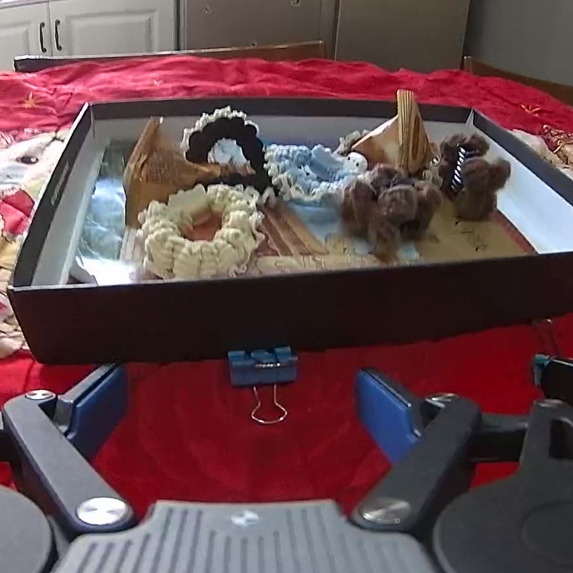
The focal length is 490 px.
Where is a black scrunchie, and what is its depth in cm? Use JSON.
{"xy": [235, 128], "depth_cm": 29.9}
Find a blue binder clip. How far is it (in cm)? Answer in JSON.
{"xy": [257, 367], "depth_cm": 18.4}
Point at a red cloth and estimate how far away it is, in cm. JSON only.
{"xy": [188, 438], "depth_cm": 16.4}
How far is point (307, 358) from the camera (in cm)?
19.7
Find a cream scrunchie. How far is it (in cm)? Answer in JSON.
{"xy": [170, 255], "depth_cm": 21.6}
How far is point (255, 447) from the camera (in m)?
0.162
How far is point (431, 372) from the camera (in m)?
0.192
